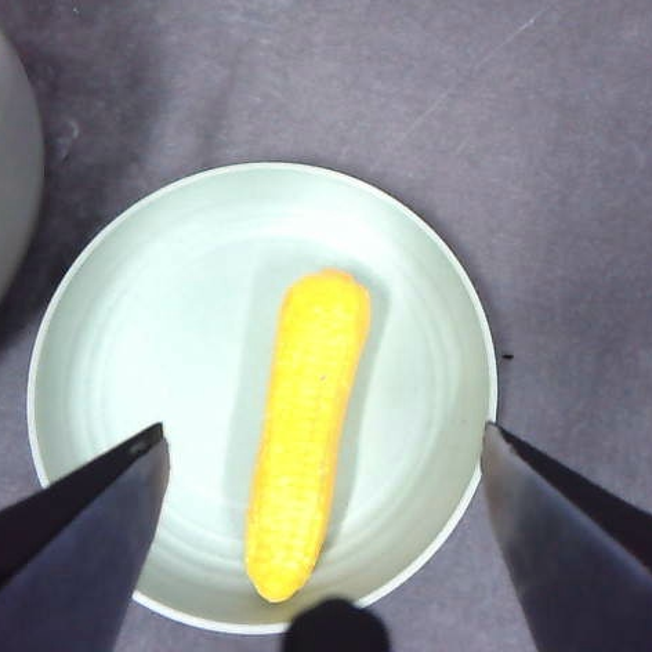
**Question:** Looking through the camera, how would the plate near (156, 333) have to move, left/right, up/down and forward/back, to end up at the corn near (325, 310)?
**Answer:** right by 0.080m / up by 0.011m / back by 0.036m

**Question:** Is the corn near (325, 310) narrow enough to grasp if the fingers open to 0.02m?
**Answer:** no

